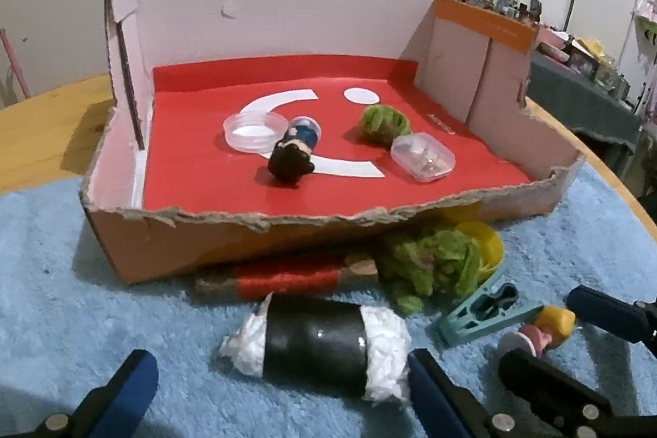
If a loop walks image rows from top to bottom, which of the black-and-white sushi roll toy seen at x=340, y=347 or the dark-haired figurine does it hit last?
the black-and-white sushi roll toy
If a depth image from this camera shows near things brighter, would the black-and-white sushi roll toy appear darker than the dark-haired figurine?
no
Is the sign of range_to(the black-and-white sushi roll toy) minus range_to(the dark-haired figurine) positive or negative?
negative
